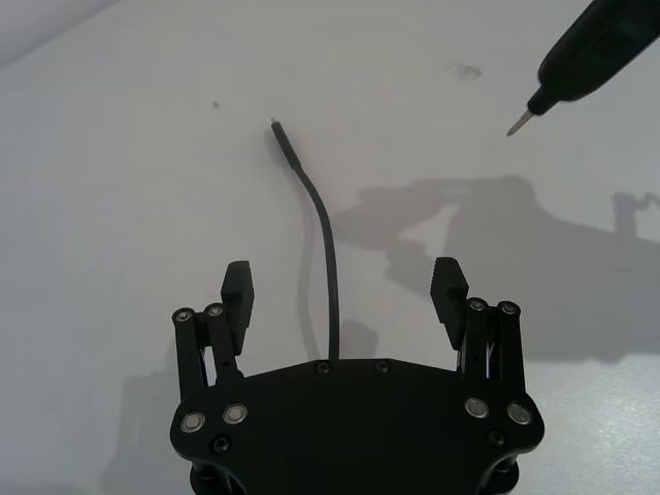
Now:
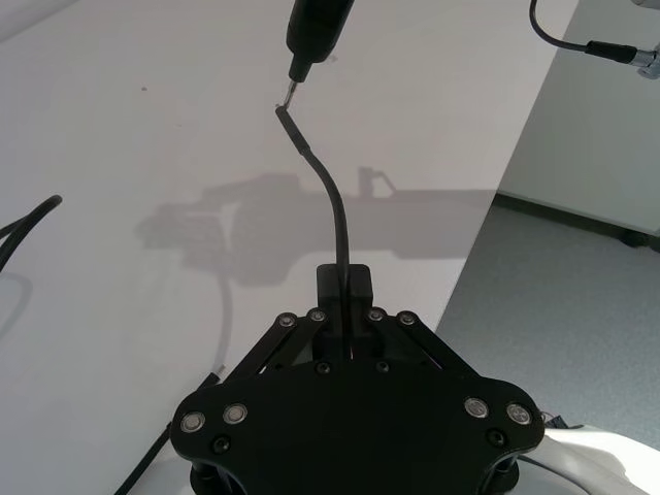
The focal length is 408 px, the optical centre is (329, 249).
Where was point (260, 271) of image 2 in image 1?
hidden
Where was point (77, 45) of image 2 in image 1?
[148, 46]
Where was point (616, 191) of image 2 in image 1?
out of view
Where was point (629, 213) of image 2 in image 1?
out of view
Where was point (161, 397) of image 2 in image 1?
out of view
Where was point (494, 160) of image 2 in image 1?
out of view
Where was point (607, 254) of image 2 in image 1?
out of view
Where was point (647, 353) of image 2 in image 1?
out of view
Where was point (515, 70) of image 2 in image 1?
out of view
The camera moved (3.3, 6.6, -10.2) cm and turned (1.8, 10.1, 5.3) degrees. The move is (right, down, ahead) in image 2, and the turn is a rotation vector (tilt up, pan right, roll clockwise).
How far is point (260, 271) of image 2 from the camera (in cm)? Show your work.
In image 1: hidden, so can't triangulate
Depth ≈ 29.9 cm
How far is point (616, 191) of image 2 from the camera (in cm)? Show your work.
In image 1: out of view, so can't triangulate
Depth ≈ 99.9 cm
